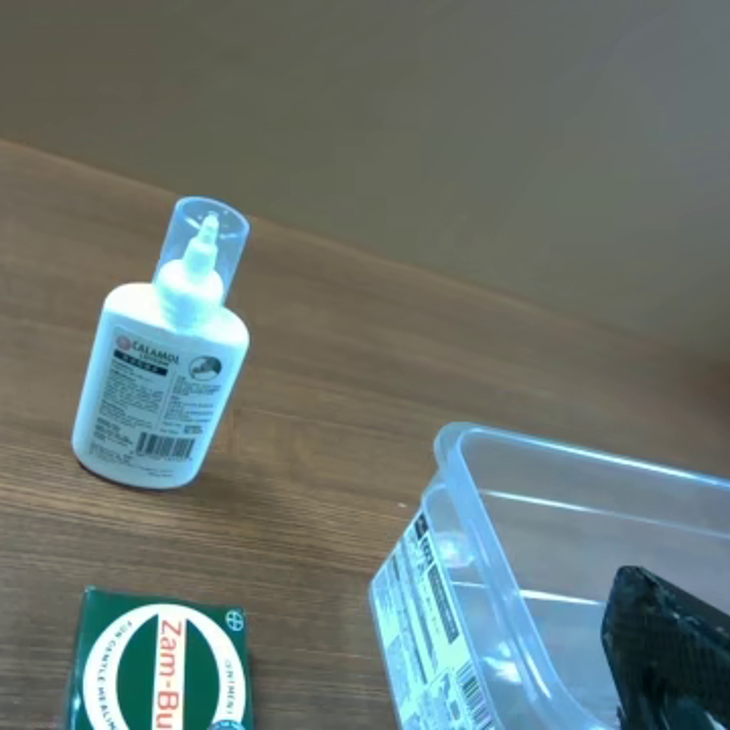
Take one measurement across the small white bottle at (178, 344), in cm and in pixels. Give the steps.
Real size ≈ 6.1 cm
Edges: (99, 319), (240, 365)
Size in the image = √((240 − 99)² + (365 − 319)²) = 148 px
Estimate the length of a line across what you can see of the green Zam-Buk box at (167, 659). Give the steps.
Real size ≈ 5.8 cm
Edges: (76, 659), (246, 659)
Size in the image = 246 − 76 = 170 px
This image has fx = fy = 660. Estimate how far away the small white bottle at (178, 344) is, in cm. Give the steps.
Depth = focal length × real size / size in the image = 660 × 6.1 / 148 = 27.2 cm
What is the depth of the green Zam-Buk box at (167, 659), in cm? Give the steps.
Depth = focal length × real size / size in the image = 660 × 5.8 / 170 = 22.5 cm
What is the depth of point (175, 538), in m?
0.30
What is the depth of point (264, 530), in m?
0.32
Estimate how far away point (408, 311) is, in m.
0.57
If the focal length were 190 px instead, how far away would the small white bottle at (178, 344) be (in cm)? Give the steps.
Depth = focal length × real size / size in the image = 190 × 6.1 / 148 = 7.8 cm
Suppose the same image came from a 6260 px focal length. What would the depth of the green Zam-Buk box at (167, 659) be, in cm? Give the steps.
Depth = focal length × real size / size in the image = 6260 × 5.8 / 170 = 213.6 cm
